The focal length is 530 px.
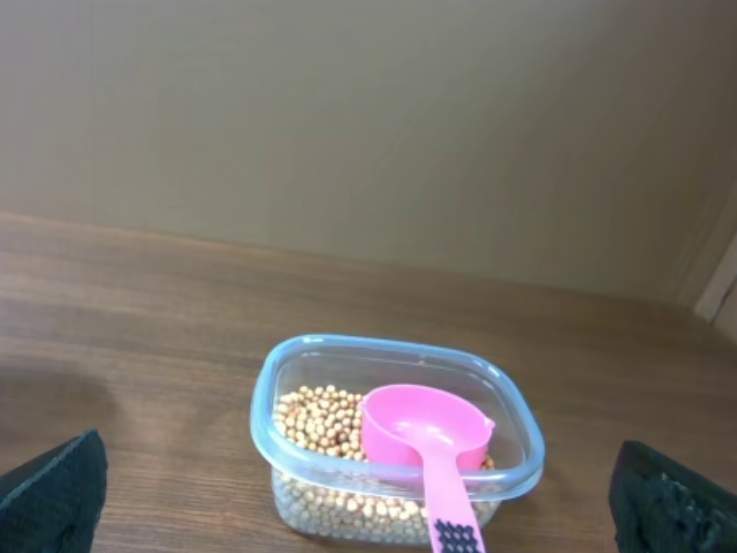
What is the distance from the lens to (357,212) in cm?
62.4

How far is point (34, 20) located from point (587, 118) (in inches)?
23.29

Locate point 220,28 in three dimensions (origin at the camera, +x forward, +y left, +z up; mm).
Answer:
(523, 149, 251)

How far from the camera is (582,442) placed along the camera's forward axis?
417 millimetres

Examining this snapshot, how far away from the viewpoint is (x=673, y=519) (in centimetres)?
7.8

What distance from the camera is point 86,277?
0.493 m

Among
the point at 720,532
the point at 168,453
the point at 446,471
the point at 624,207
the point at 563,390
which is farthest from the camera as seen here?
the point at 624,207

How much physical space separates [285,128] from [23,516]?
0.540 meters

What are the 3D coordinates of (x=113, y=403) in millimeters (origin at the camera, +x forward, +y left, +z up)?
(355, 174, -87)

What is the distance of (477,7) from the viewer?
1.760 ft

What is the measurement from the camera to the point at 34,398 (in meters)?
0.345

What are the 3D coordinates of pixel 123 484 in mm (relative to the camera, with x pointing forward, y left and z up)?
(301, 142, -121)

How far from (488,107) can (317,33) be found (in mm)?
202

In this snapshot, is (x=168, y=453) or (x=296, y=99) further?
(x=296, y=99)

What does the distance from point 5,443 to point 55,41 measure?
405 mm

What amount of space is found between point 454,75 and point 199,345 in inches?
15.10

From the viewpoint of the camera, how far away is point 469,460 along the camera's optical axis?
0.900 feet

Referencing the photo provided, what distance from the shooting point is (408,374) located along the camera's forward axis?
353 millimetres

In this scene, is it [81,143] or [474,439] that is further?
[81,143]

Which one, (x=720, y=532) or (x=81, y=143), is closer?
(x=720, y=532)

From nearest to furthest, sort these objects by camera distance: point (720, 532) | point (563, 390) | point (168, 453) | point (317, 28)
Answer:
1. point (720, 532)
2. point (168, 453)
3. point (563, 390)
4. point (317, 28)

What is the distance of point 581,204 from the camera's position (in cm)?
64.6

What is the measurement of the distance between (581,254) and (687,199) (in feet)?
0.473
